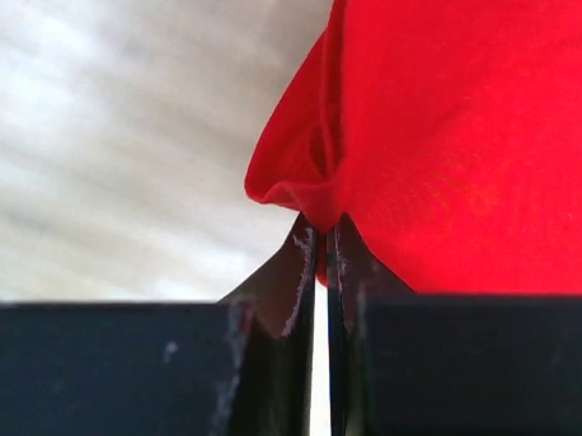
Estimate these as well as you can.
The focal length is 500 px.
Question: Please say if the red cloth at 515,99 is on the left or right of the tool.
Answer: right

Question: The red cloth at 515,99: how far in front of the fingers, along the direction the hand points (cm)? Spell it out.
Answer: four centimetres

